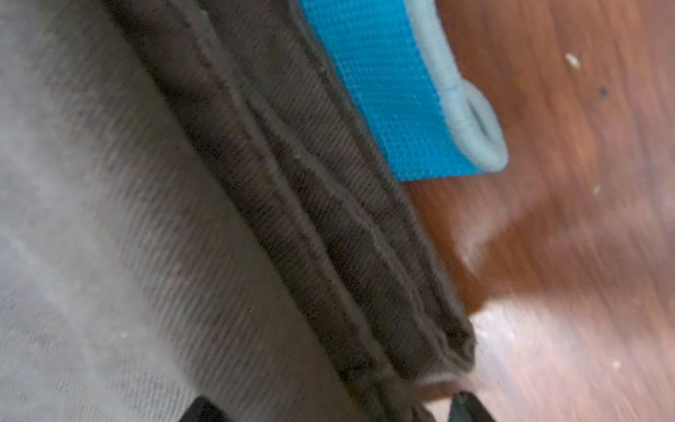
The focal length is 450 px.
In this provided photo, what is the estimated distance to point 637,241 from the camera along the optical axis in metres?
0.094

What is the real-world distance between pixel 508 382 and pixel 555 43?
0.080 meters

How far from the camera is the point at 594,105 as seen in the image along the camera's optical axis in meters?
0.086

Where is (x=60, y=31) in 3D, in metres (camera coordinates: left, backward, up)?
(0.045, -0.072, 0.028)

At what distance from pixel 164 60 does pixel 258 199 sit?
0.103ft

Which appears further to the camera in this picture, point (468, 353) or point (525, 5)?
point (468, 353)

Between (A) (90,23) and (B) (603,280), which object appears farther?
(B) (603,280)

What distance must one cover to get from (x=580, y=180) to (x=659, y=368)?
0.147ft

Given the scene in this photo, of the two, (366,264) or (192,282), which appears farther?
(366,264)

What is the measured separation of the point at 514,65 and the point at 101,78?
7.7cm

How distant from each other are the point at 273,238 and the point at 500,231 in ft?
0.170

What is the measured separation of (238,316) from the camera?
0.086 m

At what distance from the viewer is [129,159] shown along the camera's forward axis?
0.078 metres

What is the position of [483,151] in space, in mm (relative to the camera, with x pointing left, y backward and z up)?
(-28, -88, 11)

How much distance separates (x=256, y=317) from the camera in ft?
0.287

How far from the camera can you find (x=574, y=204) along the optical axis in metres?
0.096

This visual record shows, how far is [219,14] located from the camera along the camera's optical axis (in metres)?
0.096

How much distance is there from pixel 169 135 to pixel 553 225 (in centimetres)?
8.1

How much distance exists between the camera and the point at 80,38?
0.240 ft

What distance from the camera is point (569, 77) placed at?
0.282 feet

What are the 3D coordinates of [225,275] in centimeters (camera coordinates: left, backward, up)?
(2.1, -8.5, -1.1)
